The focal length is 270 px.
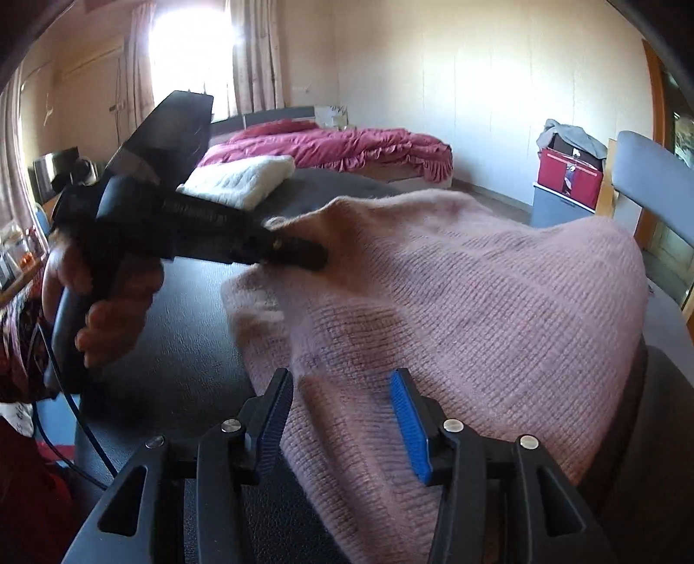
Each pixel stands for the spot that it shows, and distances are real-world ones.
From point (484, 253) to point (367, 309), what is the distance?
82 mm

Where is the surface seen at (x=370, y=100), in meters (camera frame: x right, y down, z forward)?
(0.346, -2.522, 2.604)

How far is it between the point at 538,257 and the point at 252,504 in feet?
0.685

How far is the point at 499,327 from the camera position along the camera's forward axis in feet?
0.370

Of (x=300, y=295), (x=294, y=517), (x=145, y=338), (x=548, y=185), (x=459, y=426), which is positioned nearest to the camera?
(x=459, y=426)

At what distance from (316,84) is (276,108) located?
29.12 inches

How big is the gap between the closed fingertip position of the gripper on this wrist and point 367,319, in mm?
32

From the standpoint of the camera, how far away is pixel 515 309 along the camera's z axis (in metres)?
0.112

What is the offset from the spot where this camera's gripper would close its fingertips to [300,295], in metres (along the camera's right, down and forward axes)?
(-0.025, -0.042, 0.022)

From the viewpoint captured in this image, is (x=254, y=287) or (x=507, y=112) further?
(x=507, y=112)

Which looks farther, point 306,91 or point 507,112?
point 306,91

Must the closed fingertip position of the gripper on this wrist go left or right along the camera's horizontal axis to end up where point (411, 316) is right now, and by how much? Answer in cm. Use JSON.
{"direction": "right", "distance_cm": 3.6}

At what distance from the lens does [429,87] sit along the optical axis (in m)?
1.974

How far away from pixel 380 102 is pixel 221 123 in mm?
1833

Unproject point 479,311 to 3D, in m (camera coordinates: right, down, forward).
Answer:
(0.069, 0.003, 0.123)

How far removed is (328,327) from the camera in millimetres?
133

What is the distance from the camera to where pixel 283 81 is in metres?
2.330

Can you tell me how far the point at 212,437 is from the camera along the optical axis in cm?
6.5

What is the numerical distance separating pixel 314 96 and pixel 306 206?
11.061 feet

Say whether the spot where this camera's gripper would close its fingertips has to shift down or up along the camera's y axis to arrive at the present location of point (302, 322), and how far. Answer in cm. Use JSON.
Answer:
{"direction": "up", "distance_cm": 2.7}

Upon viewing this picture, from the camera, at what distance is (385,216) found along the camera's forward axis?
20.6 cm

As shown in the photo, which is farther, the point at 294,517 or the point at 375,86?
the point at 375,86

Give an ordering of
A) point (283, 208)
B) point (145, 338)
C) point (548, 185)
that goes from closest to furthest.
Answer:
point (145, 338) → point (283, 208) → point (548, 185)

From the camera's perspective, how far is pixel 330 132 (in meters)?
1.535

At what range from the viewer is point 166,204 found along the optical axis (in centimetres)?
9.3

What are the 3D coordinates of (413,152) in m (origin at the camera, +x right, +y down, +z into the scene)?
(0.438, -0.942, 1.427)

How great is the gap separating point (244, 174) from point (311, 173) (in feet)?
0.790
